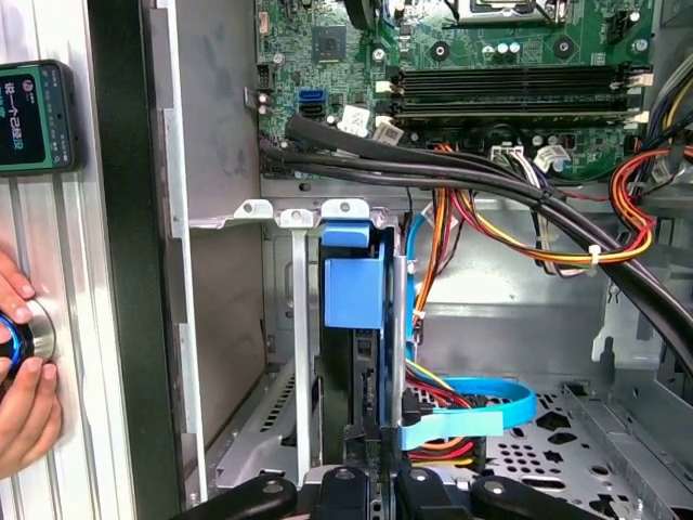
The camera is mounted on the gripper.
1. Range to the disk located at 364,358 in centimeters? No need to be exact. Return JSON.
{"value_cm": 17}
2. Range to the round blue-lit knob located at 17,337 in centimeters? No need to be exact. Return JSON.
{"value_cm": 34}
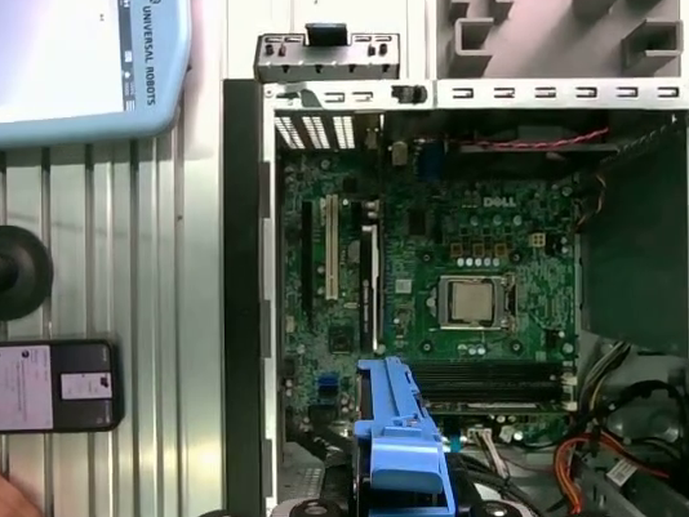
3. Range to the motherboard located at 456,293 in centimeters? No need to be exact. Return JSON.
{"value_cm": 41}
4. Range to the surface at 604,165 in centimeters? No need to be exact. Return JSON.
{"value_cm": 38}
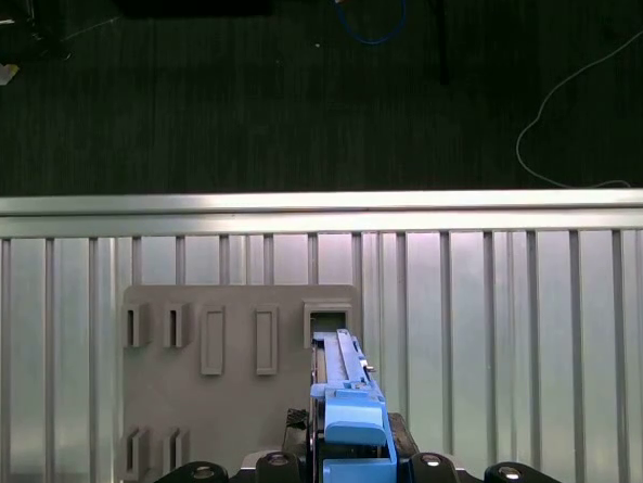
5. Range to the disk located at 346,398 in centimeters? No need to be exact. Return JSON.
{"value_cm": 13}
6. Range to the surface at 626,382 in centimeters? No need to be exact. Return JSON.
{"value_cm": 39}
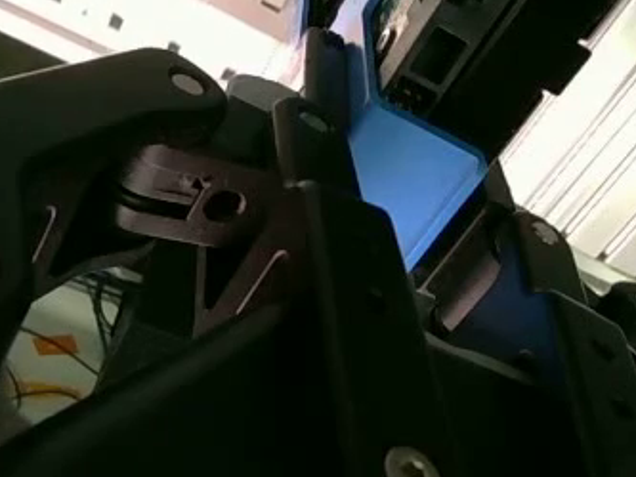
7. Range to the surface at 306,168 in centimeters? No need to be exact. Return JSON.
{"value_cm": 11}
8. Range to the surface at 577,430 in centimeters? No need to be exact. Return JSON.
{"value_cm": 9}
